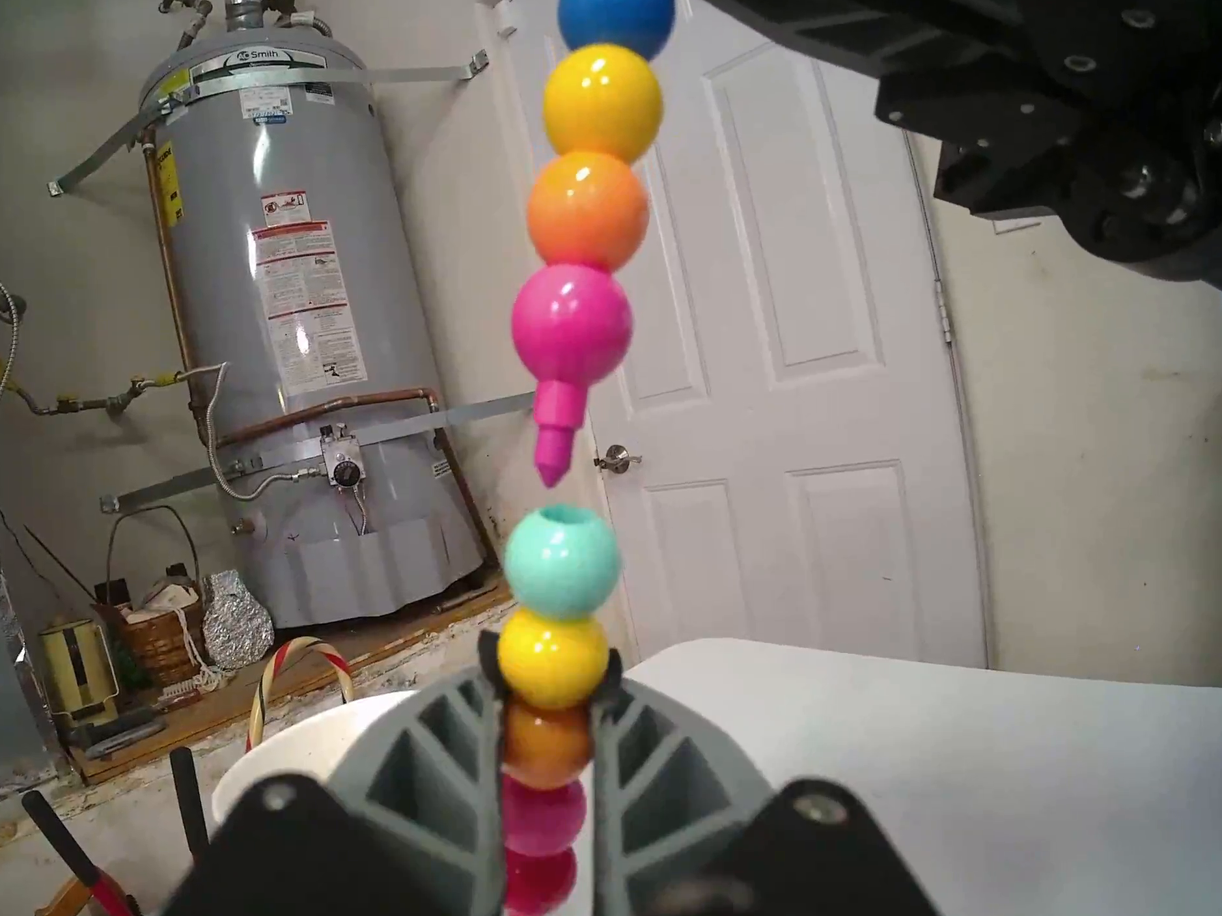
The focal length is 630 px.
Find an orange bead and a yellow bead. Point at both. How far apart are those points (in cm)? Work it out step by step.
Orange bead: pixel (587, 208), depth ~ 8.7 cm
Yellow bead: pixel (599, 92), depth ~ 8.7 cm
Offset across the image ~ 1.8 cm
Depth offset = 8.7 - 8.7 = 0.0 cm
Total distance = sqrt(offset across the image**2 + depth offset**2) = sqrt(1.8**2 + 0.0**2) = 1.8 cm
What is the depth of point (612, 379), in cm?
148.1
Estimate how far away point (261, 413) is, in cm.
139.2
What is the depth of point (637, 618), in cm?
160.7
